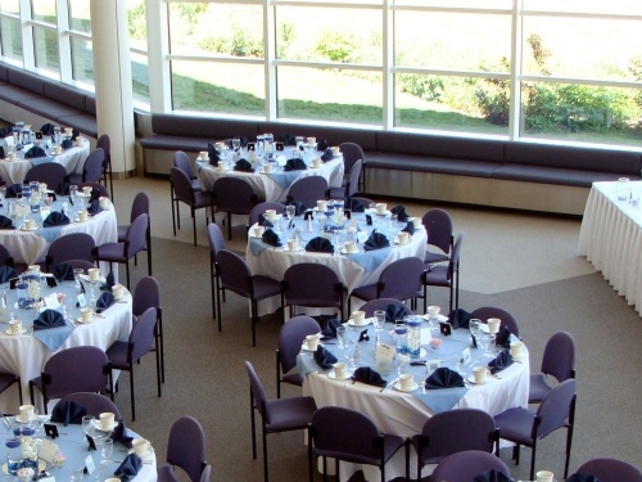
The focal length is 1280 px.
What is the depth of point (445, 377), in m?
7.906
